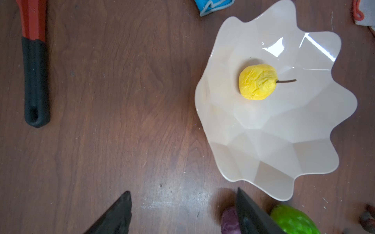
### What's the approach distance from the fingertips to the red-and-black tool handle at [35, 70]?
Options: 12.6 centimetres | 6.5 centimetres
12.6 centimetres

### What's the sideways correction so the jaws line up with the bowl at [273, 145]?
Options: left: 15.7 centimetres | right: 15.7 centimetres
right: 15.7 centimetres

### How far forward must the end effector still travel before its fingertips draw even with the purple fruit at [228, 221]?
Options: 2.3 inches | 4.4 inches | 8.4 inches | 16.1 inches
2.3 inches

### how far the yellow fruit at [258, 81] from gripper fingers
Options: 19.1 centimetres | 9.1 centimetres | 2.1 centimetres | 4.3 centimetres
19.1 centimetres

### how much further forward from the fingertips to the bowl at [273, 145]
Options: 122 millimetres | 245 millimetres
122 millimetres

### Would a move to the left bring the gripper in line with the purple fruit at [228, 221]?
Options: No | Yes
No

